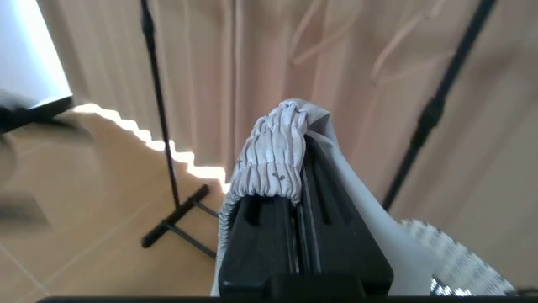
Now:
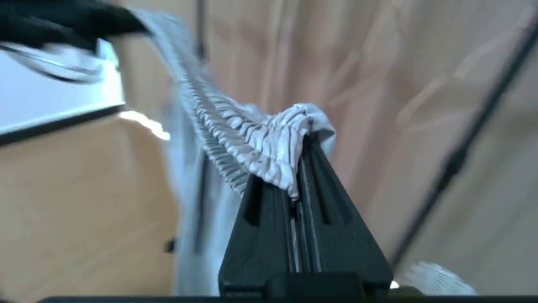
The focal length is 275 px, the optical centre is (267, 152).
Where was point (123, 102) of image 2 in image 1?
[71, 92]
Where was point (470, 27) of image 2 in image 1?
out of view
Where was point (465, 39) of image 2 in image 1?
out of view
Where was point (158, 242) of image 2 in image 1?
[135, 238]
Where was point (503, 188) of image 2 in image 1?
[471, 138]
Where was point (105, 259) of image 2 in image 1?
[75, 264]
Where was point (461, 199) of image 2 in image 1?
[433, 154]
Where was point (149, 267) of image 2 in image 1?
[125, 264]
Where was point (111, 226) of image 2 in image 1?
[77, 228]
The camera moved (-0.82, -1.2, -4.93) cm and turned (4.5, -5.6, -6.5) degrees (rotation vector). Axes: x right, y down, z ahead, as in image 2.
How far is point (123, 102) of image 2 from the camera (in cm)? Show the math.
Same point in image 1: (71, 92)
Lens distortion: small
Without the rotation = (71, 92) rotated by (-4.5, 5.6, 6.5) degrees = (118, 99)
Disparity in x = 118 − 123 = -5 px, too small to triangulate
Depth ≈ 180.6 cm
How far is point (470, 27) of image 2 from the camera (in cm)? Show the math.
Same point in image 1: out of view, so can't triangulate
Depth ≈ 66.0 cm
